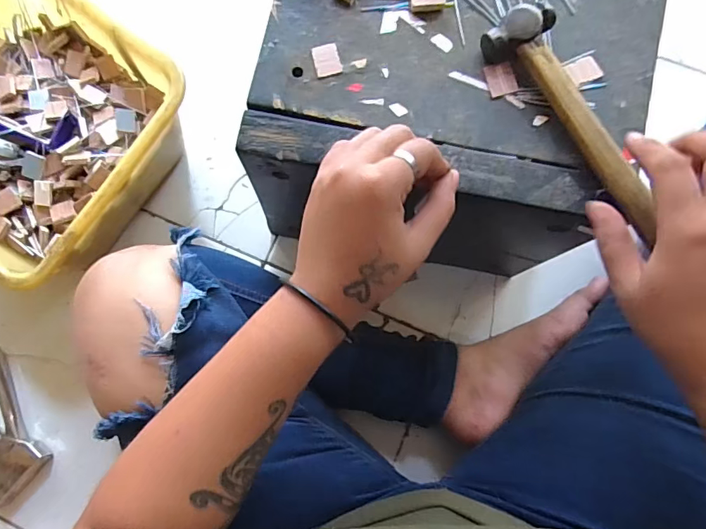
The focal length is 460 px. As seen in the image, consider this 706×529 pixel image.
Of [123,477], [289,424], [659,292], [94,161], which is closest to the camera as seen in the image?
[123,477]

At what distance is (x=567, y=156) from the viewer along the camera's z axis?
1.152ft

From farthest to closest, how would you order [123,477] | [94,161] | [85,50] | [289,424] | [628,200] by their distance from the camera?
[85,50]
[94,161]
[289,424]
[628,200]
[123,477]

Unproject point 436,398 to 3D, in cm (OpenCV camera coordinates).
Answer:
(8.1, 13.5, 45.3)

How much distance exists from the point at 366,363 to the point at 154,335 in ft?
0.66

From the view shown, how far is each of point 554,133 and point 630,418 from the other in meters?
0.22

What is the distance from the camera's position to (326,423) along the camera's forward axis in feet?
1.30

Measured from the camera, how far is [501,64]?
0.36 metres

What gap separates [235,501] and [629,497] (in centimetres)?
28.7

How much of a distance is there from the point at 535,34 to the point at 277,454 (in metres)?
0.35

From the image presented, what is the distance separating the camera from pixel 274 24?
0.37 metres

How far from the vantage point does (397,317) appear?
0.54m

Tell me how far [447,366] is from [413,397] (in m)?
0.05

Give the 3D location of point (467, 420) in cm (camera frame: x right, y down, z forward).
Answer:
(10.9, 15.5, 44.6)

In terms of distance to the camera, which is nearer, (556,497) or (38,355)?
(556,497)

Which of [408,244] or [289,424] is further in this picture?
[289,424]

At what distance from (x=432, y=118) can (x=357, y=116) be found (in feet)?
0.17

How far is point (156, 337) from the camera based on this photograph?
341mm

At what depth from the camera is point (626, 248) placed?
29.6cm

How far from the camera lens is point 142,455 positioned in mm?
246

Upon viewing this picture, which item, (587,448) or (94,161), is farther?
(94,161)

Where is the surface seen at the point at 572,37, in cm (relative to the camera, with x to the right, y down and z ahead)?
(15.4, -15.8, 37.5)

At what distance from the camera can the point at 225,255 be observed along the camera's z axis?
42.9 centimetres
